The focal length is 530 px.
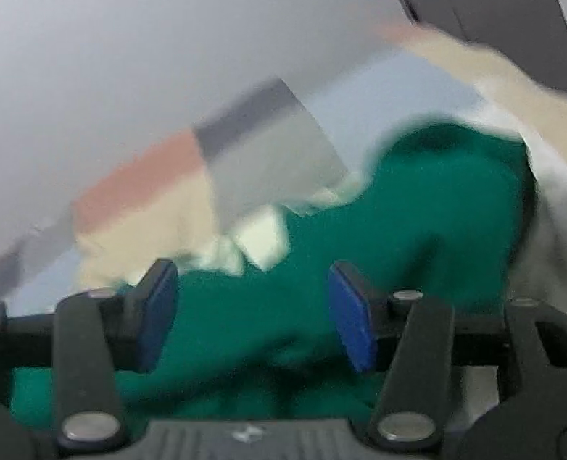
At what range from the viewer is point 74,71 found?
1.683 meters

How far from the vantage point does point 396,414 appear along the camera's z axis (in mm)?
65

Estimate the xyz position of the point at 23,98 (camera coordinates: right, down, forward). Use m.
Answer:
(-0.919, -0.444, 1.685)

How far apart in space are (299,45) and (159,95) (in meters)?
0.528

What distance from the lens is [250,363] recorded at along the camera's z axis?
0.260 meters

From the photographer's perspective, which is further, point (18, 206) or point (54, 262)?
point (18, 206)

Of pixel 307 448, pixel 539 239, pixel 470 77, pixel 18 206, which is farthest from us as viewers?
pixel 18 206

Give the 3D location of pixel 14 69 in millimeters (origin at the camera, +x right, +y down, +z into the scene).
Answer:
(-938, -538, 1631)

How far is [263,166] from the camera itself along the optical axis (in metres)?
0.634

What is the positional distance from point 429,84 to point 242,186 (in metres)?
0.245

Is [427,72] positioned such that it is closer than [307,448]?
No

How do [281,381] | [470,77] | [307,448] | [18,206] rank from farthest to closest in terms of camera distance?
[18,206] → [470,77] → [281,381] → [307,448]

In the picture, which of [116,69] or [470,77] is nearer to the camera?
[470,77]

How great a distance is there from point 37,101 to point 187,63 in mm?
559

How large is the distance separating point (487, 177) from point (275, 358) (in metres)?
0.136

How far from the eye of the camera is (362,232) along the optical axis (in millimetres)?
244

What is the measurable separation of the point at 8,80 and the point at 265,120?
1.362m

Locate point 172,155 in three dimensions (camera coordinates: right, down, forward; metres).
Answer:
(-0.170, -0.113, 0.800)

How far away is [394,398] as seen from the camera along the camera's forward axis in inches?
2.68

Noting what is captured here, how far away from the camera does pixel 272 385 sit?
0.267 m

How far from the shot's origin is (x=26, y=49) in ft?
5.283

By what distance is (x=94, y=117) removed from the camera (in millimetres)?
1775

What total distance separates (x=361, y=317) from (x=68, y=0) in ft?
5.942
